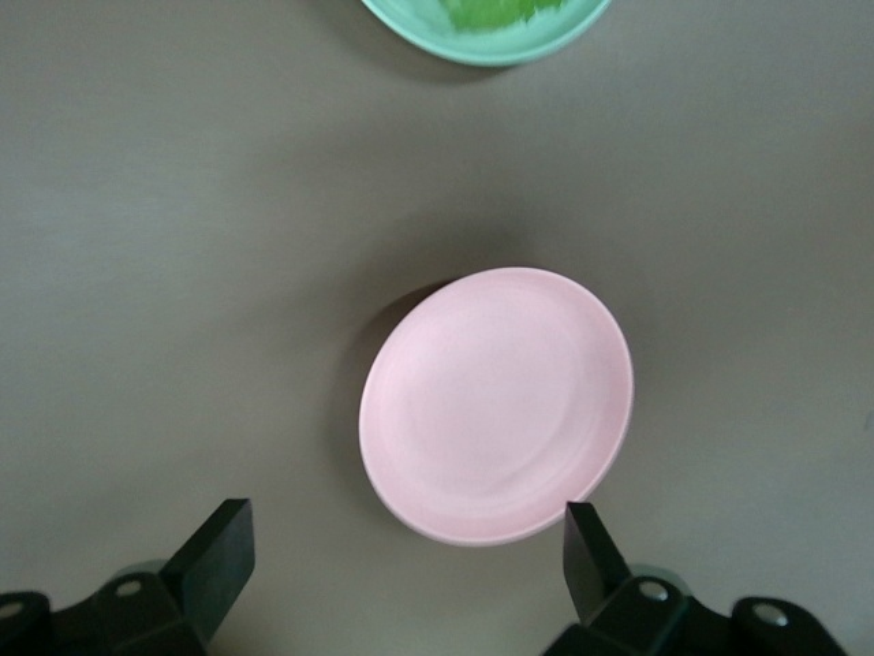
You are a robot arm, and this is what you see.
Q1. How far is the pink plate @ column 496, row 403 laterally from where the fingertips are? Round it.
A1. Right 0.05 m.

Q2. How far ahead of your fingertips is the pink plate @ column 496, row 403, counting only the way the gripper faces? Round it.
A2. 0.23 m.

